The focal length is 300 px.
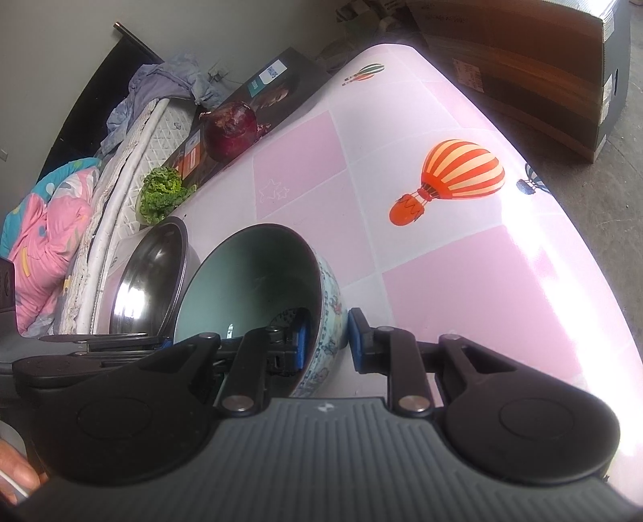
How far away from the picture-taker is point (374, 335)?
0.331ft

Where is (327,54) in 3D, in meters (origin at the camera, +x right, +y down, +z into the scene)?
(0.011, -1.031, 1.388)

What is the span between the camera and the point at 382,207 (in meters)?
0.204

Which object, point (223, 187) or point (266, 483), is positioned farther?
point (223, 187)

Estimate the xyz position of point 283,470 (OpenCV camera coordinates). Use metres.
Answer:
(-0.007, 0.037, 0.039)

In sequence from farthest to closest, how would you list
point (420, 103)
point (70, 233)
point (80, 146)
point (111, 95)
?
1. point (80, 146)
2. point (111, 95)
3. point (70, 233)
4. point (420, 103)

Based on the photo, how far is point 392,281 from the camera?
176 mm

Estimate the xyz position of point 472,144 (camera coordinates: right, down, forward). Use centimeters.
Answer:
(11.2, -7.8, 20.2)

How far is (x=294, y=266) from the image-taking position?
0.571ft

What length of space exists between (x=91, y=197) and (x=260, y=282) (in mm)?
1169

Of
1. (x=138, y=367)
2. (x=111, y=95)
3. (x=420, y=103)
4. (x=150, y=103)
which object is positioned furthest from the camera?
(x=111, y=95)

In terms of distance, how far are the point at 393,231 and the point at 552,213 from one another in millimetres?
114

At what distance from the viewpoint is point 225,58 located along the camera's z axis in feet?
4.457

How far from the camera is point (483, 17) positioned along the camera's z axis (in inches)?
18.22

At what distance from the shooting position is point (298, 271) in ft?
0.576

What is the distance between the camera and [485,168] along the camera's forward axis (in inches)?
7.29

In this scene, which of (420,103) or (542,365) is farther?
(420,103)

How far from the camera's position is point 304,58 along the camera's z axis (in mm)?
536

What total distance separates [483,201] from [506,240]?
0.031 metres

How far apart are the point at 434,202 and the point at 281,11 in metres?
1.603

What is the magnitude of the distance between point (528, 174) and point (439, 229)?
0.308ft

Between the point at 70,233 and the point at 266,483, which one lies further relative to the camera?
the point at 70,233

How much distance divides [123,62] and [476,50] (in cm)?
169.1
